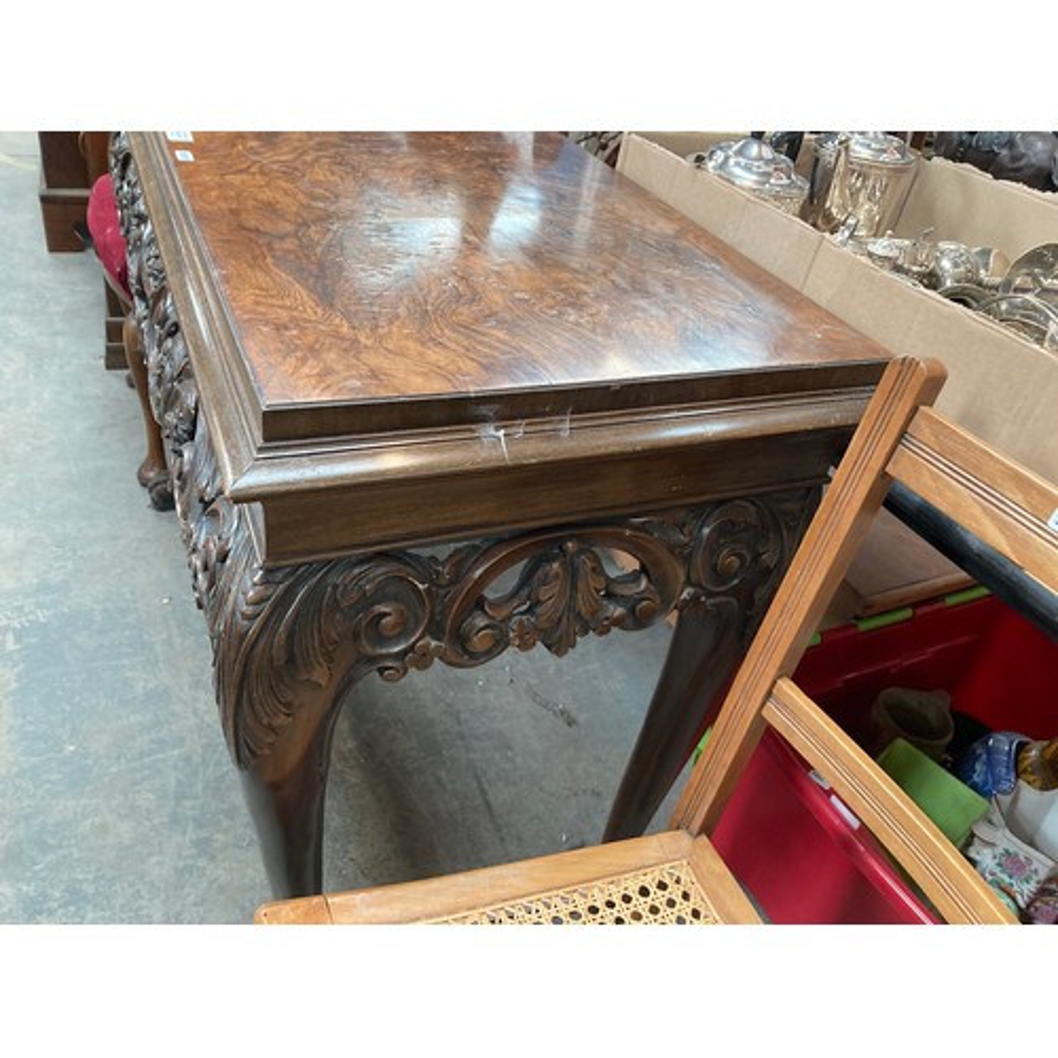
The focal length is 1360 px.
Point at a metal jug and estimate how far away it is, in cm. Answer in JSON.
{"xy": [858, 183], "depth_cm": 195.5}
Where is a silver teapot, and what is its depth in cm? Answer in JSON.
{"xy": [756, 172], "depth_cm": 191.5}
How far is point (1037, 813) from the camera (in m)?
1.800
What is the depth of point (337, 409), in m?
1.270
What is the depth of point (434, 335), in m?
1.393
